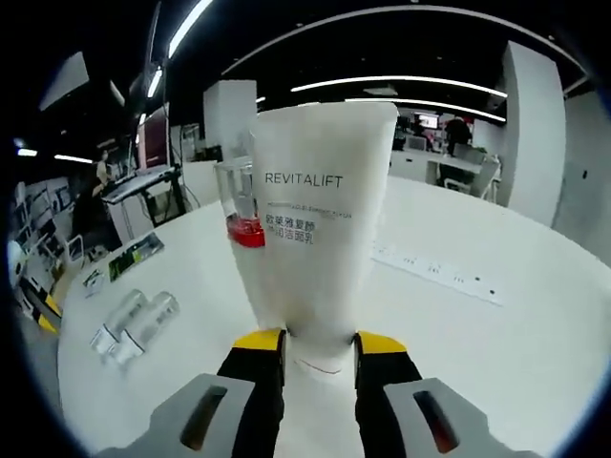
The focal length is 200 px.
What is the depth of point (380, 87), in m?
3.926
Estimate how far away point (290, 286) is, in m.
0.089
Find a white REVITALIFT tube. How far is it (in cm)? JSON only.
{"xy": [321, 156], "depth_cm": 6.3}
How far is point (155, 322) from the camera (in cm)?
15.6
